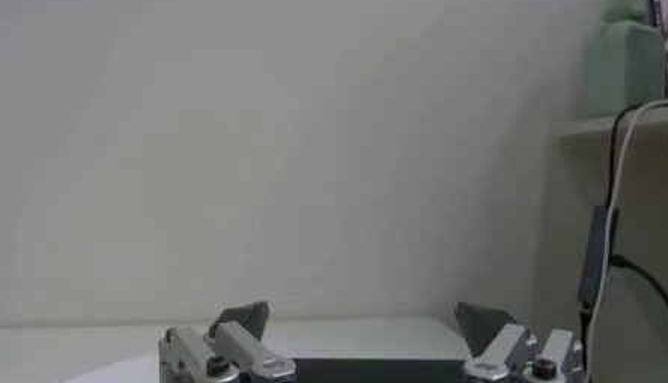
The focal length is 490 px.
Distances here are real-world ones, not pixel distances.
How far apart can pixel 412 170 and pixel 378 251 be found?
0.13m

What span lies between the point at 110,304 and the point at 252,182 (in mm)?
240

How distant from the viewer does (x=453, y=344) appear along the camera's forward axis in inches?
23.48

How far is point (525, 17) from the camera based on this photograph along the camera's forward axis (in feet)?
2.46

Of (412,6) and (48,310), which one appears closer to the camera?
(48,310)

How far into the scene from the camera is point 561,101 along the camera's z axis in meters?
0.77

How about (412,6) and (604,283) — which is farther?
(412,6)

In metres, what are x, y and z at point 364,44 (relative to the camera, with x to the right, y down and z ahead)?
(0.044, -0.208, 0.696)

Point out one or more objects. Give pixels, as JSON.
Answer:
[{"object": "cable", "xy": [607, 250]}]

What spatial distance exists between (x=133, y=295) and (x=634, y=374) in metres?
0.81

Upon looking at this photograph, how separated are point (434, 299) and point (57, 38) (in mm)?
619

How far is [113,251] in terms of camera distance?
0.64 meters

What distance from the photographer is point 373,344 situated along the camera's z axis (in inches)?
23.22

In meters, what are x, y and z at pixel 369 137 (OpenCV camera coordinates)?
(0.051, -0.077, 0.705)

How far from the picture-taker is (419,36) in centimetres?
71.3

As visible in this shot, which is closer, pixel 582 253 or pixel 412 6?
pixel 412 6

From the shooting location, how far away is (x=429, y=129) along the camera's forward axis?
725mm

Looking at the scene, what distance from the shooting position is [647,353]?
821 millimetres
